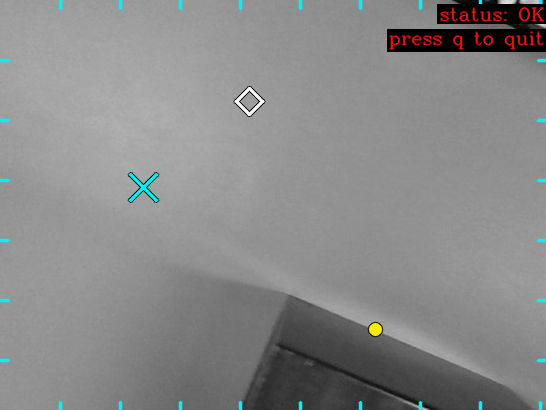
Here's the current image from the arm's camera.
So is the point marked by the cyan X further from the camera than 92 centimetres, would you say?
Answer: No.
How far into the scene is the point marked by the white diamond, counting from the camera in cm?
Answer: Looks like 55.1 centimetres.
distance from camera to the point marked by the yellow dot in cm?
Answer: It's about 53.4 centimetres away.
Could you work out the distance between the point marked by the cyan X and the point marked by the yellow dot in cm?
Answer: Best guess: 29.2 centimetres.
